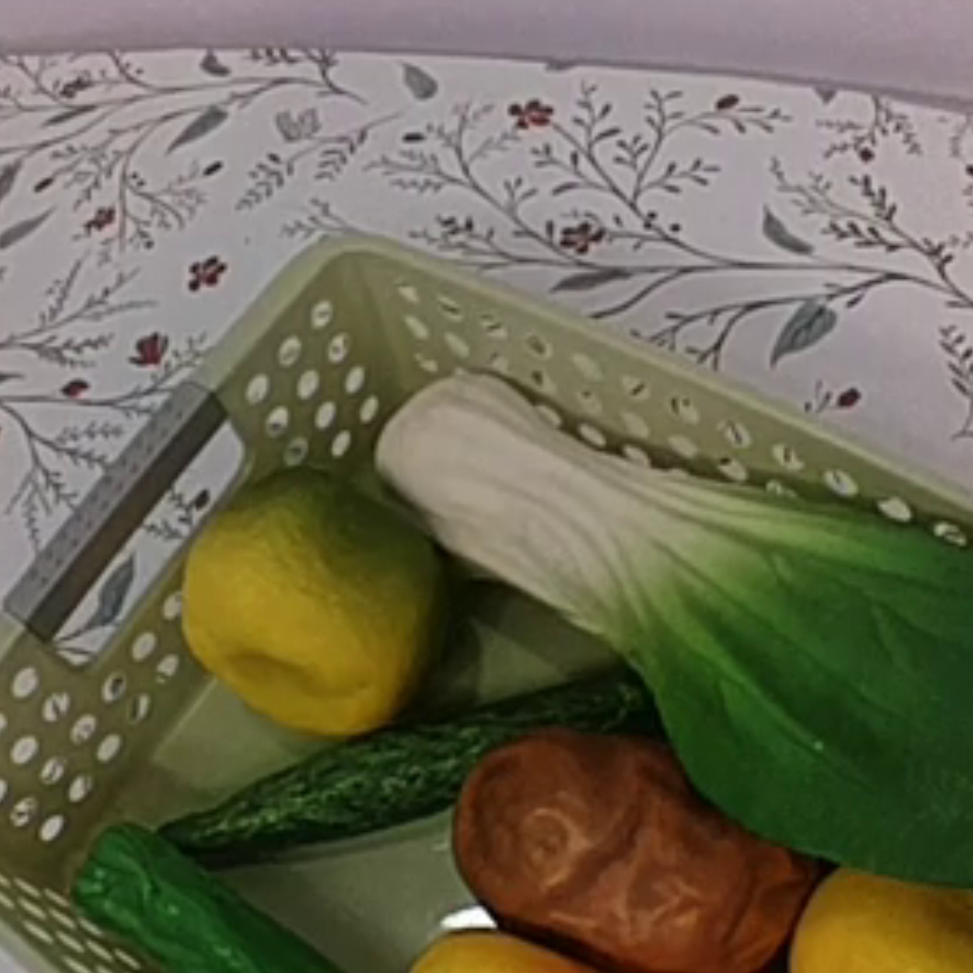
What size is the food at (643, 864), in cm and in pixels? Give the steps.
Physical span ≈ 8.6 cm
Edge pixels: (469, 778), (788, 937)
Span in the image = √((788 − 469)² + (937 − 778)²) = 356 px
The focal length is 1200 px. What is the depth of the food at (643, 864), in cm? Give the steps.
Distance from the camera = focal length × physical span / span in the image = 1200 × 8.6 / 356 = 29.0 cm
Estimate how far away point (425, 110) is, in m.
0.469
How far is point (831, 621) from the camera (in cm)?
23.9
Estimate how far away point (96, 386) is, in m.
0.435
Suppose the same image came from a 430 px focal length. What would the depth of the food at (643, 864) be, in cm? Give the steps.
Distance from the camera = focal length × physical span / span in the image = 430 × 8.6 / 356 = 10.4 cm
